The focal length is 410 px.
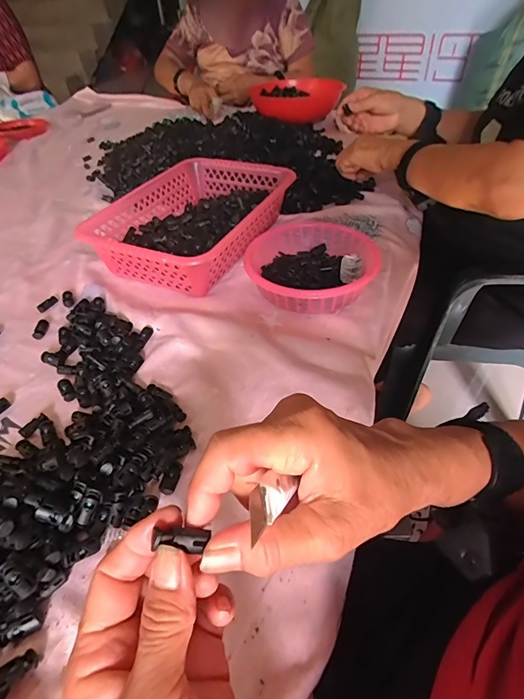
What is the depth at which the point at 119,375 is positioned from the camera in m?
0.441

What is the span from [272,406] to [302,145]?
68.2 centimetres

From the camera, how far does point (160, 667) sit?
0.159m

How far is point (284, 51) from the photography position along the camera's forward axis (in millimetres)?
1170

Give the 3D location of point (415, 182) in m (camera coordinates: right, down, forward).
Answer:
(0.228, -0.249, 0.607)

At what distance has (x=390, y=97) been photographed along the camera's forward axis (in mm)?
725

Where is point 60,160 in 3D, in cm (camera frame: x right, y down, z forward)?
(-45.1, -42.3, 91.4)

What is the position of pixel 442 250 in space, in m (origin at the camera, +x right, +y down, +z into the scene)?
(0.279, -0.152, 0.629)

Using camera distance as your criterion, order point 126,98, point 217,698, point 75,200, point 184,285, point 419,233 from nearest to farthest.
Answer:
point 217,698 < point 184,285 < point 419,233 < point 75,200 < point 126,98

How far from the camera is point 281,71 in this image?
1174mm

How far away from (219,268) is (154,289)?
0.095 meters

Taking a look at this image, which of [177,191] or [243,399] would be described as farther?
[177,191]

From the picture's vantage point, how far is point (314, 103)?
0.990 metres

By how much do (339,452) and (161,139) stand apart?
30.55 inches

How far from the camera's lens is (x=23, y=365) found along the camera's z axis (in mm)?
465

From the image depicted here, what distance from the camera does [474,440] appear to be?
0.266 metres

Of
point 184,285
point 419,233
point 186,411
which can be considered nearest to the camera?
point 186,411

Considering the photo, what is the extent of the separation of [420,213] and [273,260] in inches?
10.77

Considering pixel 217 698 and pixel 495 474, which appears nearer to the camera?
pixel 217 698

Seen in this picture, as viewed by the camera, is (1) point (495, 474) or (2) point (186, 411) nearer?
(1) point (495, 474)

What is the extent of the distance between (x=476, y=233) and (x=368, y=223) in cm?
15.7

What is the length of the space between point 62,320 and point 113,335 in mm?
87

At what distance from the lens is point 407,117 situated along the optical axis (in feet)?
2.451
